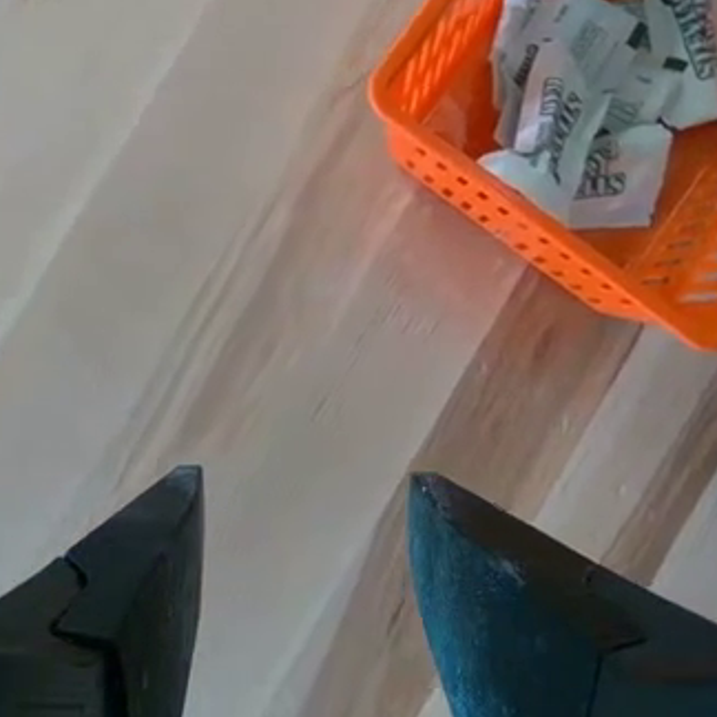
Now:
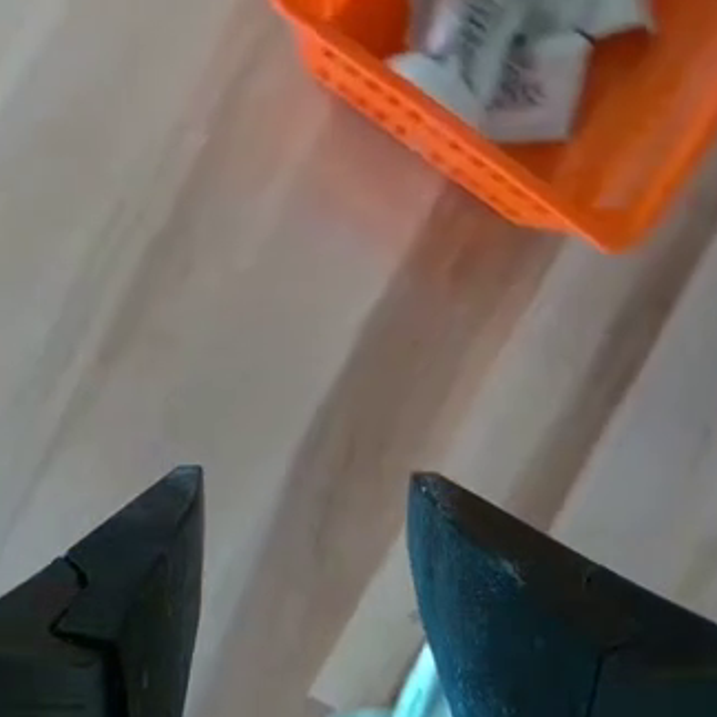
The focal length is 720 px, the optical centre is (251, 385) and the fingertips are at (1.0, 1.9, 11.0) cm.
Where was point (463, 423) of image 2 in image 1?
[546, 505]
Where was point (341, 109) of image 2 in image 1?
[428, 199]
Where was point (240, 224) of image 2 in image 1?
[324, 305]
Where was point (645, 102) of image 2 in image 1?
out of view
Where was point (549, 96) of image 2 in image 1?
[632, 185]
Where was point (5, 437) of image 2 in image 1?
[86, 510]
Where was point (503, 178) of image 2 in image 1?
[583, 265]
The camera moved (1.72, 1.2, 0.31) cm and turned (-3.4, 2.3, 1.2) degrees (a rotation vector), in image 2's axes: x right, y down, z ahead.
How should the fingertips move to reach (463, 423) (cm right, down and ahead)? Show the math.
In image 1: (546, 505)
Lens distortion: small
With the camera's turn undone = (546, 505) rotated by (3.4, -2.3, -1.2) degrees = (513, 454)
Disparity in x = 513 - 463 = 50 px
Pixels from centre = 513 - 251 = 262 px
Depth = (focal length × move right - pixels from centre × move ahead) / disparity = (720 × 1.72 - 262 × 0.31) / 50 = (1238.4 - 81.22) / 50 = 1157.18 / 50 = 23.1 cm
Right of the camera = (x - centre x) × depth / focal length = (463 - 251) × 23.1 / 720 = 6.8 cm
Down from the camera = (y - centre y) × depth / focal length = (423 - 385) × 23.1 / 720 = 1.2 cm
Offset = (right, down, depth) - fingertips = (6.8, 1.2, 23.1) - (1.0, 1.9, 11.0) = (5.8, -0.7, 12.1) cm
If I closed now, would that point be between the fingertips? no
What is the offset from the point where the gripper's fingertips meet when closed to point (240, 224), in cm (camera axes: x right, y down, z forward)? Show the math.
In image 1: (324, 305)
Lens distortion: small
With the camera's turn undone = (324, 305) rotated by (3.4, -2.3, -1.2) degrees = (293, 261)
Disparity in x = 293 - 240 = 53 px
Pixels from centre = 293 - 251 = 42 px
Depth = (focal length × move right - pixels from centre × move ahead) / disparity = (720 × 1.72 - 42 × 0.31) / 53 = (1238.4 - 13.02) / 53 = 1225.38 / 53 = 23.1 cm
Right of the camera = (x - centre x) × depth / focal length = (240 - 251) × 23.1 / 720 = -0.4 cm
Down from the camera = (y - centre y) × depth / focal length = (224 - 385) × 23.1 / 720 = -5.2 cm
Offset = (right, down, depth) - fingertips = (-0.4, -5.2, 23.1) - (1.0, 1.9, 11.0) = (-1.4, -7.1, 12.1) cm
If I closed now, would that point be between the fingertips? no
